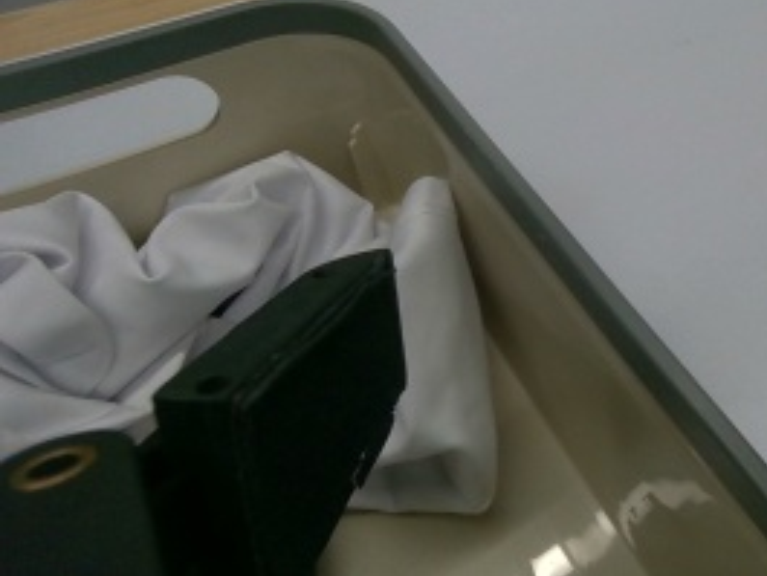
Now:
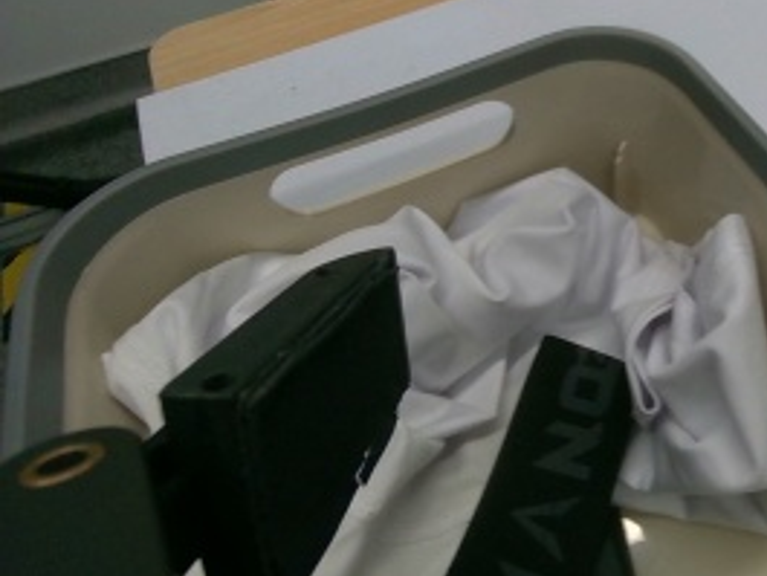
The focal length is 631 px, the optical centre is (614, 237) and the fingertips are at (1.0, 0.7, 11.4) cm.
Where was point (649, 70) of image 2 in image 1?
[357, 42]
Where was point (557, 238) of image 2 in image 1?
[236, 214]
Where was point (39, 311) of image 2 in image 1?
out of view
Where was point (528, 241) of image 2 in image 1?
[204, 219]
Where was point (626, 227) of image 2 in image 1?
[362, 210]
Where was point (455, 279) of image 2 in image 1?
[108, 263]
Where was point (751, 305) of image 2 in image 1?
[427, 260]
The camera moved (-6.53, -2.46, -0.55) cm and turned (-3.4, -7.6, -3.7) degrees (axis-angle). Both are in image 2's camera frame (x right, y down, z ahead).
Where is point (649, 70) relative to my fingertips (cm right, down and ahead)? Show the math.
Match in image 1: (357, 42)
Lens distortion: small
Corrected for the turn = (357, 42) rotated by (3.4, 7.6, 3.7) degrees = (460, -4)
Shift in x = 460 - 649 = -189 px
Pixels from centre = 460 - 614 = -154 px
Depth = (focal length · move right - pixels from centre · move ahead) / shift = (631 · (-6.53) - (-154) · (-0.55)) / (-189) = (-4120.43 - 84.7) / (-189) = -4205.13 / (-189) = 22.2 cm
Right of the camera = (x - centre x) · depth / focal length = (649 - 614) · 22.2 / 631 = 1.2 cm
Down from the camera = (y - centre y) · depth / focal length = (70 - 237) · 22.2 / 631 = -5.9 cm
From the fingertips = (right, down, depth) - fingertips = (1.2, -5.9, 22.2) - (1.0, 0.7, 11.4) = (0.2, -6.6, 10.8) cm
Between the fingers? no
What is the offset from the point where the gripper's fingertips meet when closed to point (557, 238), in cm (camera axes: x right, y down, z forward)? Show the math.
Match in image 1: (236, 214)
Lens distortion: small
Corrected for the turn = (236, 214) rotated by (3.4, 7.6, 3.7) degrees = (344, 159)
Shift in x = 344 - 557 = -213 px
Pixels from centre = 344 - 614 = -270 px
Depth = (focal length · move right - pixels from centre · move ahead) / shift = (631 · (-6.53) - (-270) · (-0.55)) / (-213) = (-4120.43 - 148.5) / (-213) = -4268.93 / (-213) = 20.0 cm
Right of the camera = (x - centre x) · depth / focal length = (557 - 614) · 20.0 / 631 = -1.8 cm
Down from the camera = (y - centre y) · depth / focal length = (238 - 237) · 20.0 / 631 = 0.0 cm
From the fingertips = (right, down, depth) - fingertips = (-1.8, 0.0, 20.0) - (1.0, 0.7, 11.4) = (-2.8, -0.7, 8.6) cm
Between the fingers? no
